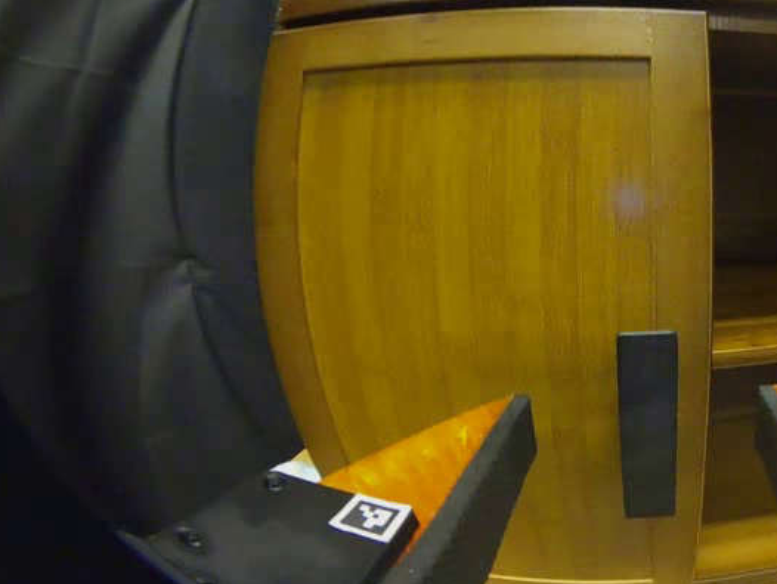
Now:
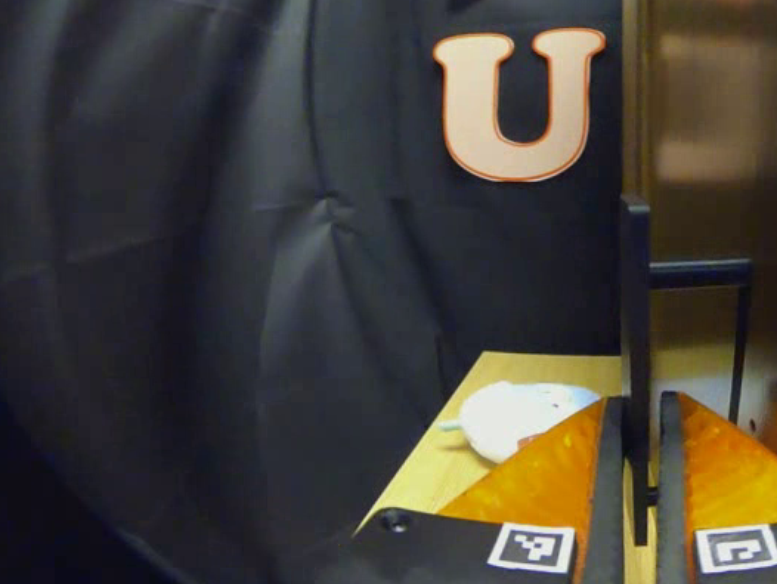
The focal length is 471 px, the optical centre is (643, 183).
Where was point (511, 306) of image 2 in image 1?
hidden
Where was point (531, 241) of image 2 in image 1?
hidden
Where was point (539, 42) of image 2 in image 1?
hidden
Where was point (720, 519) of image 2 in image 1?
on the gripper
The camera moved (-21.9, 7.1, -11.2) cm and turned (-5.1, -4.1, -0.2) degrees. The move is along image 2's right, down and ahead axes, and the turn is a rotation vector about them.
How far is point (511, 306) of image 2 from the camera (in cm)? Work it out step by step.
Same point in image 1: hidden, so can't triangulate
Estimated depth ≈ 92.8 cm
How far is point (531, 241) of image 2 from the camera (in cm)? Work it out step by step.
Same point in image 1: hidden, so can't triangulate
Estimated depth ≈ 89.9 cm
